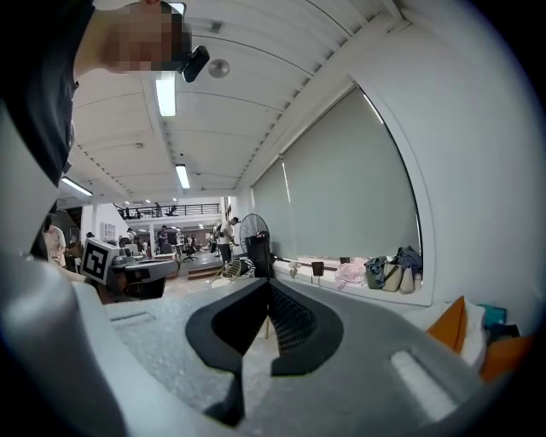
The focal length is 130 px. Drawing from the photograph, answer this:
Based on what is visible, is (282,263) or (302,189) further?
(282,263)

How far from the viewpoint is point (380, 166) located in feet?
3.446

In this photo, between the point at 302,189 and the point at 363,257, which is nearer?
the point at 363,257

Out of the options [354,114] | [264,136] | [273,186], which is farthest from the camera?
[273,186]

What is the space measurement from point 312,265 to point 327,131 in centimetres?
183.9

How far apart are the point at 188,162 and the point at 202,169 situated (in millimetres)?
440

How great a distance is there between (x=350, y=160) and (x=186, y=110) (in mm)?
2318

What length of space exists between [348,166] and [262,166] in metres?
1.964

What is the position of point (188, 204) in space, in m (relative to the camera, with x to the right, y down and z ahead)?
(-2.940, -0.389, 4.094)

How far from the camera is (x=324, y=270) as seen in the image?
1.721 metres

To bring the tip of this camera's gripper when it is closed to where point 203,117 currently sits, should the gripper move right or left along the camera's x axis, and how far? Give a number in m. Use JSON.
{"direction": "left", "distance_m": 1.051}

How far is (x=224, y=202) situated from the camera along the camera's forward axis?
4.406 m

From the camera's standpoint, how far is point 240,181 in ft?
13.174

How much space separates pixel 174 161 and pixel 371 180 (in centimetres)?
355.9

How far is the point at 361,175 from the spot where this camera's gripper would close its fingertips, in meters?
1.578

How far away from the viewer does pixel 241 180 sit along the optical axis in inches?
151.99

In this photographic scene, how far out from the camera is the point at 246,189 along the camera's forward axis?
12.525 feet

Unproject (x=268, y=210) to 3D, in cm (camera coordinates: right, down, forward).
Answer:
(-9.5, -12.2, 306.7)

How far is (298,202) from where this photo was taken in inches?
85.41

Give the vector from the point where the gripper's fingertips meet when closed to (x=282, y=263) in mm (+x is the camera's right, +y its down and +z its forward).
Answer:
(222, 927, 2470)

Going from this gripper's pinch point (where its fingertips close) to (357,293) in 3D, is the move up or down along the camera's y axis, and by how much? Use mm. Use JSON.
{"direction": "down", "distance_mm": 735}

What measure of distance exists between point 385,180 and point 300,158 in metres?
1.324

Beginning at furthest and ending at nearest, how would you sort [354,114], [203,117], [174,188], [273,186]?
[174,188] > [273,186] > [203,117] > [354,114]

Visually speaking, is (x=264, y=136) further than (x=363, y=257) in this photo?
Yes

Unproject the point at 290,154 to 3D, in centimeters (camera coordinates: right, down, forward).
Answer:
(33.0, -111.7, 222.8)

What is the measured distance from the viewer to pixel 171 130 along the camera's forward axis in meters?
1.606

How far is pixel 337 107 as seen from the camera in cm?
130.8
